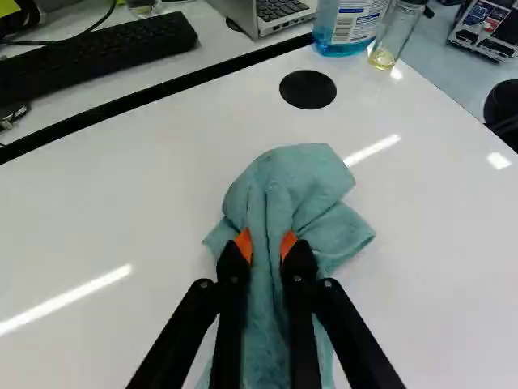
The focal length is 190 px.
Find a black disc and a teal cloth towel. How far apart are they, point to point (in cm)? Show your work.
Black disc: pixel (308, 89), depth: about 30.6 cm
Teal cloth towel: pixel (294, 186), depth: about 17.1 cm
Difference in the image plane: about 17.1 cm
Depth difference = 30.6 - 17.1 = 13.5 cm
Distance = sqrt(difference in the image plane^2 + depth difference^2) = sqrt(17.1^2 + 13.5^2) = 21.8 cm
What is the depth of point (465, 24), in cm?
146.9
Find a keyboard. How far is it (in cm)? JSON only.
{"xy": [63, 64], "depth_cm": 29.1}
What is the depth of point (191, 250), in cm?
20.8
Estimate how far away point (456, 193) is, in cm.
23.4
